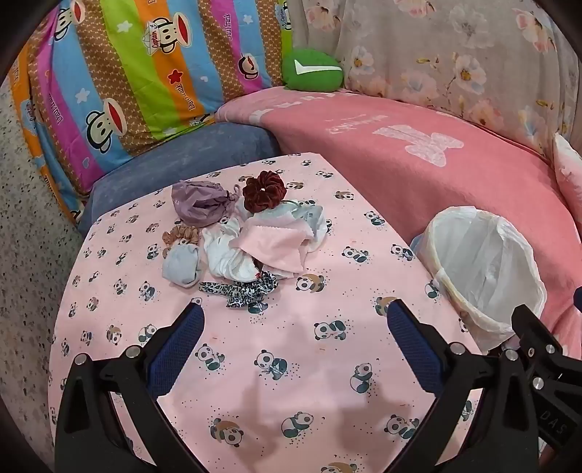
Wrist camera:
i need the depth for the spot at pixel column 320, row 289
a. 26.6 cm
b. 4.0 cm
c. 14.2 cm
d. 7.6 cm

a

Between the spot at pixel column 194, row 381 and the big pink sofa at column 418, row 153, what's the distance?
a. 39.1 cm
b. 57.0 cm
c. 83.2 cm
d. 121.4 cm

b

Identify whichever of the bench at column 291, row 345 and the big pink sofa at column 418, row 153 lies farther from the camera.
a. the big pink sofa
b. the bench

a

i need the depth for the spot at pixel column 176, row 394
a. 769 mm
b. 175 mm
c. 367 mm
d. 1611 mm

b

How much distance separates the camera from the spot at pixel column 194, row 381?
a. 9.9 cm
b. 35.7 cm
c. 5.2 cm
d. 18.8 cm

d

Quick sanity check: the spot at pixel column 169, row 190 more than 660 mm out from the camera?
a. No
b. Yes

a

